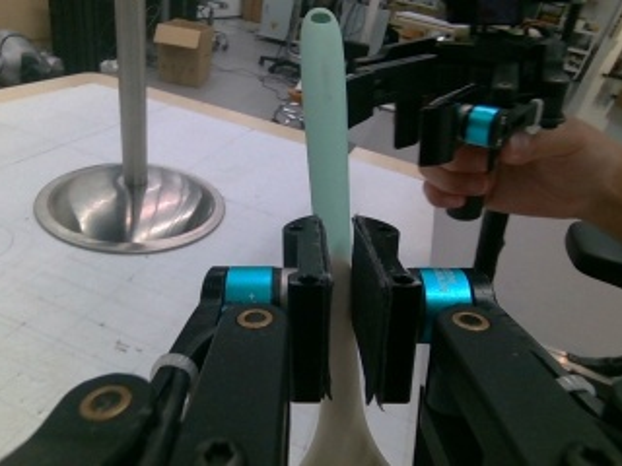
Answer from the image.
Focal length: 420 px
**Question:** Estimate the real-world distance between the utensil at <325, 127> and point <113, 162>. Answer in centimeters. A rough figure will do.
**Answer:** 35

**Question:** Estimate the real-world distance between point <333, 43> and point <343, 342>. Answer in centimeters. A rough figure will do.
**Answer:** 9

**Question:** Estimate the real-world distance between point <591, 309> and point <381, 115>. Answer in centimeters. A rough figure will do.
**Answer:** 201

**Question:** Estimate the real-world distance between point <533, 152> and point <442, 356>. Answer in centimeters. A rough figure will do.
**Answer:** 21

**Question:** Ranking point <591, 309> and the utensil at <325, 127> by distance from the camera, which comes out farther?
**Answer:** point <591, 309>

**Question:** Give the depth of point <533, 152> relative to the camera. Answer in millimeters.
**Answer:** 241

